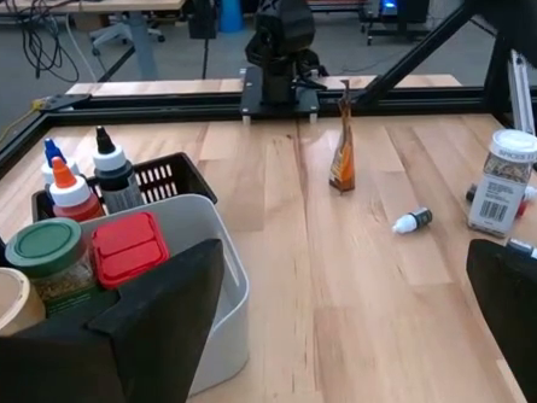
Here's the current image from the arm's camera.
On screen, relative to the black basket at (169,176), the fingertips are lower.
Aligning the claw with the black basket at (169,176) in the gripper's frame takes 6.9 in left and 3.2 in down.
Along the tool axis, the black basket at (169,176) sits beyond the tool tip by 13.0 in.
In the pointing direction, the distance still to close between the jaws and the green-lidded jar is 4.6 in.
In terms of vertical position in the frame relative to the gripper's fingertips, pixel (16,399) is further down.
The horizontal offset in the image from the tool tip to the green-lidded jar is 6.9 in left.
